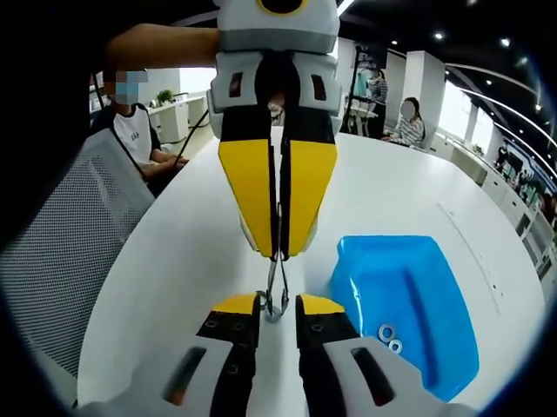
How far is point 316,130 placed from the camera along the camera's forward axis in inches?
2.96

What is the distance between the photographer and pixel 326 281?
17.3cm

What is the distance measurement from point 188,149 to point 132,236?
2765mm

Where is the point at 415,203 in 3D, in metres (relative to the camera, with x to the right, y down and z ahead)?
(0.274, -0.018, 0.297)

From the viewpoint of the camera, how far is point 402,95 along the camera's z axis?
2.875 m

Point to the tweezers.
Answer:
[277, 278]

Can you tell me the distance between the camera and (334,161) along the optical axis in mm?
72

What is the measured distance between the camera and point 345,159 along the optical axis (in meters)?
0.428

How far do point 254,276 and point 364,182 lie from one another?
0.942 feet

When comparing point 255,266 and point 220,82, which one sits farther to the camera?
point 255,266

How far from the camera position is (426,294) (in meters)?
0.136

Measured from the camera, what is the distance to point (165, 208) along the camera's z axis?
0.814 feet

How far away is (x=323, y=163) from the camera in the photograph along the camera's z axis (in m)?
0.071

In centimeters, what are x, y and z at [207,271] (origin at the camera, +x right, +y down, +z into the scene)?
(-7.5, 6.2, 17.4)

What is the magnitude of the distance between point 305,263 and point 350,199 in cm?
15.4

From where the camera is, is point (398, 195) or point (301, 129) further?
point (398, 195)

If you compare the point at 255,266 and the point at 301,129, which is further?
the point at 255,266

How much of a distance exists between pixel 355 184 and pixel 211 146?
0.381 meters
